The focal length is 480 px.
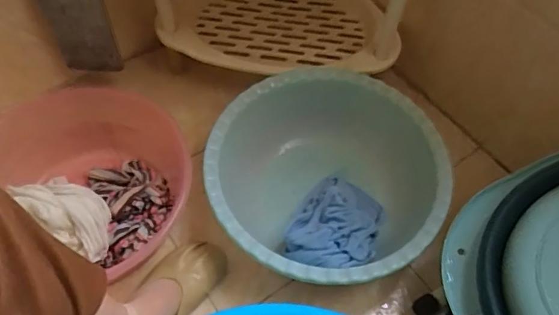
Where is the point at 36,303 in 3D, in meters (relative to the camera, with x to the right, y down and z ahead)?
(-0.232, 0.139, 0.458)

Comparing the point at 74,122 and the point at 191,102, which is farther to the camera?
the point at 191,102

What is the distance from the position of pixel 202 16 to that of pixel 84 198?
18.78 inches

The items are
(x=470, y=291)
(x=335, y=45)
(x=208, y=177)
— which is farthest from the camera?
(x=335, y=45)

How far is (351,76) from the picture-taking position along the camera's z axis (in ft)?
2.786

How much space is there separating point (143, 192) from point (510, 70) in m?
0.660

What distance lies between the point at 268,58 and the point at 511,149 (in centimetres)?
48.6

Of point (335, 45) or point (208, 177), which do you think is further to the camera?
point (335, 45)

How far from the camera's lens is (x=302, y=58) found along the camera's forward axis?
0.947 metres

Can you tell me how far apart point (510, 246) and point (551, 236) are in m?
0.049

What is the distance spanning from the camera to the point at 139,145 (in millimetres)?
888

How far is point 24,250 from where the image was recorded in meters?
0.428

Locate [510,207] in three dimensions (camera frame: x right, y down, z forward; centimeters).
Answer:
(30.3, 6.5, 63.1)

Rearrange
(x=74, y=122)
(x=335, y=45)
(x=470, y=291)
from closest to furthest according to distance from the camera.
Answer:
(x=470, y=291)
(x=74, y=122)
(x=335, y=45)

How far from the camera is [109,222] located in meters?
0.759

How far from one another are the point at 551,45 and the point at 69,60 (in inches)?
32.78

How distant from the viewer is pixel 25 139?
2.858 feet

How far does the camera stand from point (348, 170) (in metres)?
0.889

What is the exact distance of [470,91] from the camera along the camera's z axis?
91.8 centimetres

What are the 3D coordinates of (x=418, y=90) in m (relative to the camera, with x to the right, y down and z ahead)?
(0.293, -0.142, 1.016)

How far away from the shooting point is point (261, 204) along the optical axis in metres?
0.902

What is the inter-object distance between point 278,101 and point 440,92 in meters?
0.352
